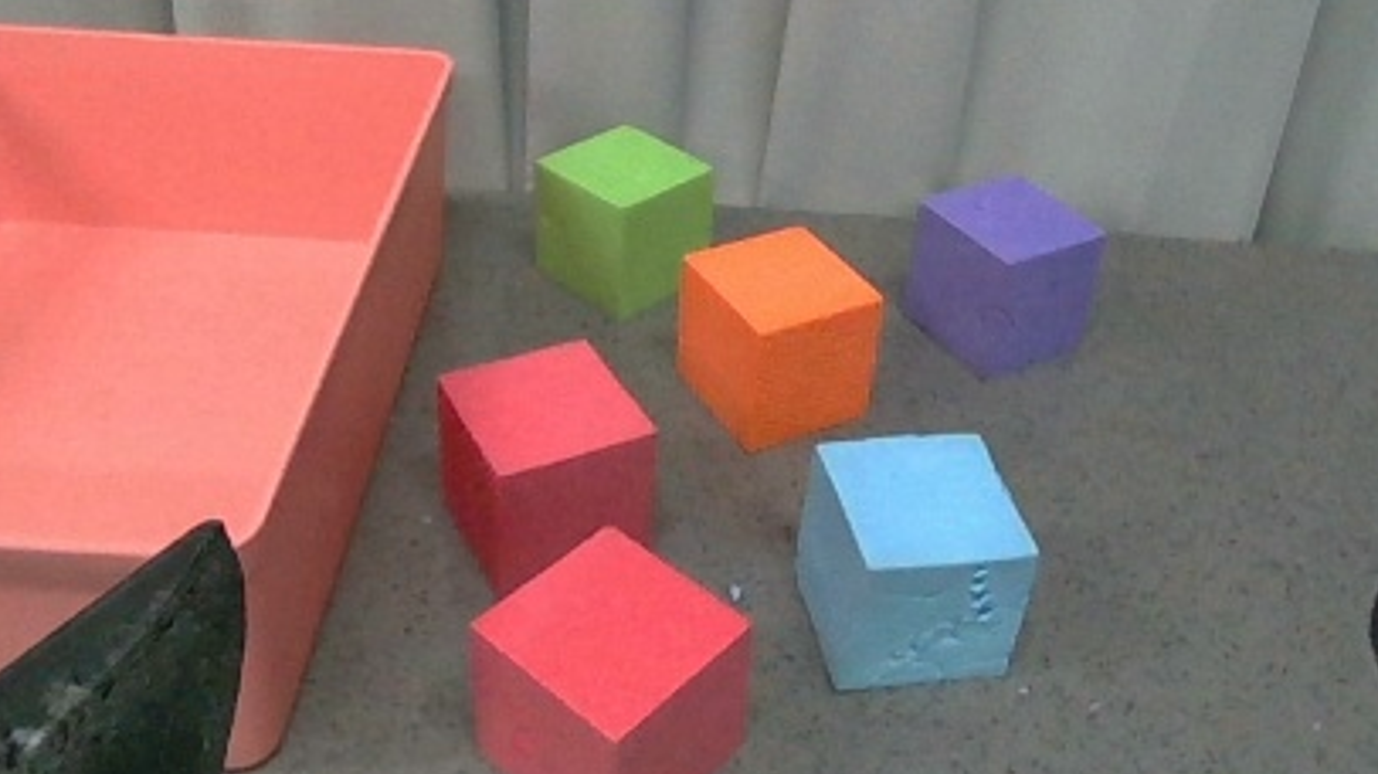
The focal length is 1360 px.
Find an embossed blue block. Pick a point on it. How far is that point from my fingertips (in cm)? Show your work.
Where the fingertips would meet: pixel (810, 575), depth ≈ 10.2 cm
Embossed blue block: pixel (914, 538), depth ≈ 42.9 cm
Forward = object depth − fingertip depth = 42.9 − 10.2 = 32.7 cm
Right of the fingertips ≈ 6.6 cm
Down from the fingertips ≈ 4.8 cm
Distance = √(forward² + right² + down²) = √(32.7² + 6.6² + 4.8²) = 33.7 cm
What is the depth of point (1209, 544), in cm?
52.1
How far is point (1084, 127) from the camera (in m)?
0.692
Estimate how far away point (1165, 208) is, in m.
0.716
